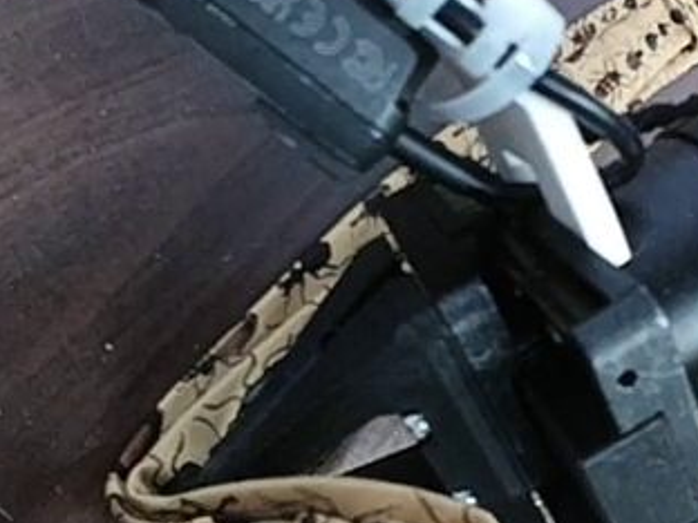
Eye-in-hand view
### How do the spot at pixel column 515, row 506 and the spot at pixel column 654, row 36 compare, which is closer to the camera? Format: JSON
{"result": "spot at pixel column 515, row 506"}

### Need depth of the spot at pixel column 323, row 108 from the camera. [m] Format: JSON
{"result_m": 0.114}

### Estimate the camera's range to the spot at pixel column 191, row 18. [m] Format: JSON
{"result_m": 0.109}

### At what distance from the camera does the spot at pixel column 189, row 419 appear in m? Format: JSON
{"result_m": 0.176}

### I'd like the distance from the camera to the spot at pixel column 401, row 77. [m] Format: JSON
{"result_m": 0.114}

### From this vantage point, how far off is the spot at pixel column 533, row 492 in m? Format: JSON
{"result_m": 0.137}

